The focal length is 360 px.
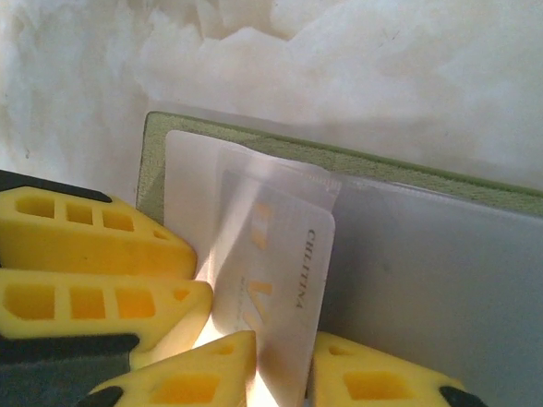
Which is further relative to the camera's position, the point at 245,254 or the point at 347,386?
the point at 245,254

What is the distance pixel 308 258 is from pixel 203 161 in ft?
0.20

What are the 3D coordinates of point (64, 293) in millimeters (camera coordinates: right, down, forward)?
(-49, 21, 86)

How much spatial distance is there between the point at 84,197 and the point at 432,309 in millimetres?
113

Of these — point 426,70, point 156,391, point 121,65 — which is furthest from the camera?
point 121,65

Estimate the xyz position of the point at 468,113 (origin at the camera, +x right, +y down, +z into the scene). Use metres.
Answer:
(0.045, -0.021, 0.082)

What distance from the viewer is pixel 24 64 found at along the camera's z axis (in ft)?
0.64

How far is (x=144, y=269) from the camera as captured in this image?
12.3cm

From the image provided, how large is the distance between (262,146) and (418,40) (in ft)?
0.17

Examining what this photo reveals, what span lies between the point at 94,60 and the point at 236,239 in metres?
0.11

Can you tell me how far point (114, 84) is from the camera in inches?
6.04

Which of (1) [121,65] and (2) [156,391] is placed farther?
(1) [121,65]

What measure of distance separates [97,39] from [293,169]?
11.5 cm

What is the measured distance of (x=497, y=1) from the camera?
7.7cm

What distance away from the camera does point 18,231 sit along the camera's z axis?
100 millimetres

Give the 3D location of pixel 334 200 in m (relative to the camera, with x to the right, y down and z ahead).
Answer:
(0.017, -0.001, 0.099)

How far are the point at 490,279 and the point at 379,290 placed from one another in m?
0.03

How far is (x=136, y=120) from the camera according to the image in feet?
0.48

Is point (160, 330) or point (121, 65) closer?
point (160, 330)

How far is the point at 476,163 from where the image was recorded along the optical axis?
0.08 m

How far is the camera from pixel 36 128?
0.633 ft

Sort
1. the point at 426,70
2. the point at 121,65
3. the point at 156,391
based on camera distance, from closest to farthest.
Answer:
the point at 156,391, the point at 426,70, the point at 121,65

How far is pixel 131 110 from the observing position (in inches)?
5.84
